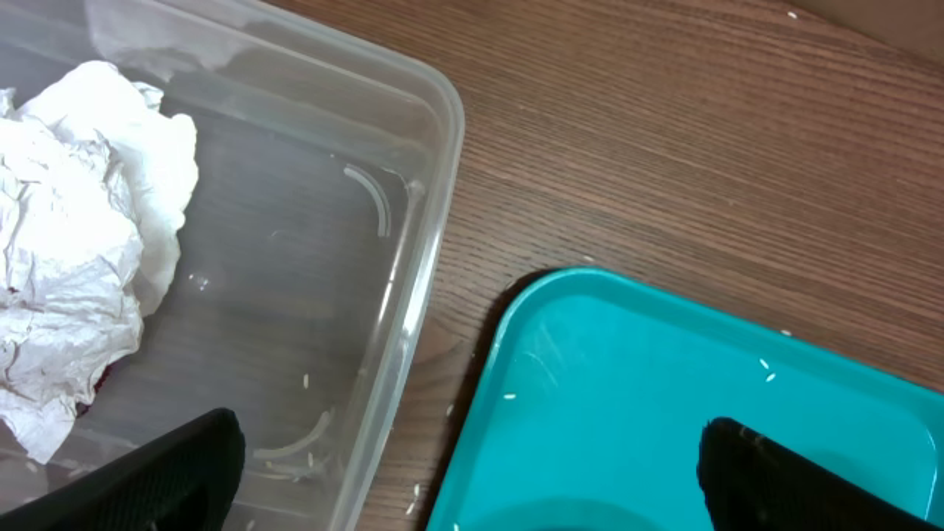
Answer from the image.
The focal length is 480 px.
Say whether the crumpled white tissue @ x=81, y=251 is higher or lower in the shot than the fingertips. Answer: Higher.
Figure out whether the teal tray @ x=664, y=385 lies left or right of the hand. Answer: Right.
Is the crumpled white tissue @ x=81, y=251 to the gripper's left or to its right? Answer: Left.
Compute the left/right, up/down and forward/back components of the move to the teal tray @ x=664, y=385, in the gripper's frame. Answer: Right: 10.6 centimeters, down: 10.3 centimeters, forward: 13.8 centimeters.
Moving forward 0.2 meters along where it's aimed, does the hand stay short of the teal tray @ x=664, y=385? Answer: No.
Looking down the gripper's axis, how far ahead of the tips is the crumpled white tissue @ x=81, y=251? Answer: 9.1 centimeters.
